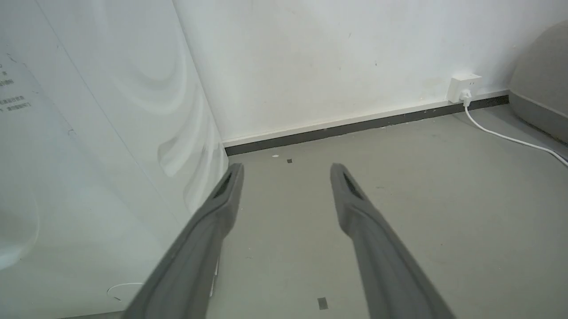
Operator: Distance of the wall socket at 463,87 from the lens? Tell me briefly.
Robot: Approximately 75.7 centimetres.
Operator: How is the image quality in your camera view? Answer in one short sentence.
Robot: The image is evenly lit but a little soft and hazy.
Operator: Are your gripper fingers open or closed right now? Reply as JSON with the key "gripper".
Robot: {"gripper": "open"}
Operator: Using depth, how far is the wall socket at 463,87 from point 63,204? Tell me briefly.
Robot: Roughly 108.4 centimetres.
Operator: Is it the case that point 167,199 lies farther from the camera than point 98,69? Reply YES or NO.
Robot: YES
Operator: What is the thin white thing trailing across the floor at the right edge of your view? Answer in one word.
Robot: Cable
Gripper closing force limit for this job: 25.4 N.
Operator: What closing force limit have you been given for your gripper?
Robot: 25.4 N
